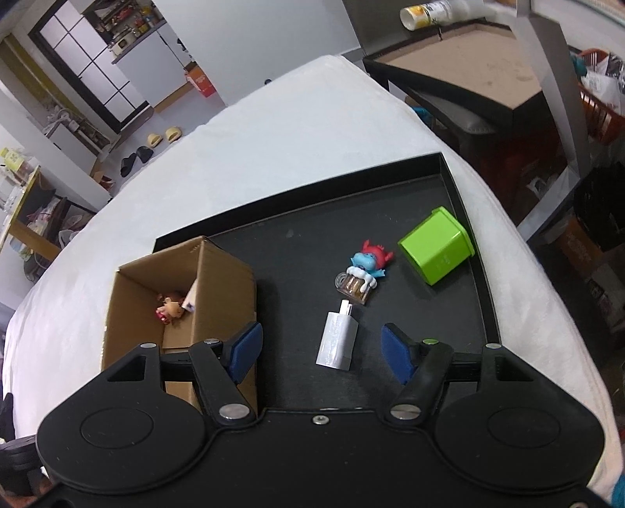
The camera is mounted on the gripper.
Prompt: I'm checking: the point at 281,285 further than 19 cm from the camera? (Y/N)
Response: Y

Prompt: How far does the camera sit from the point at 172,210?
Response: It's about 48.1 cm away.

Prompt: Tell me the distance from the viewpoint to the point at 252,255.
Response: 34.8 cm.

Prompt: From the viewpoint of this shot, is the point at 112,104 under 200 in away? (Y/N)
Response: Y

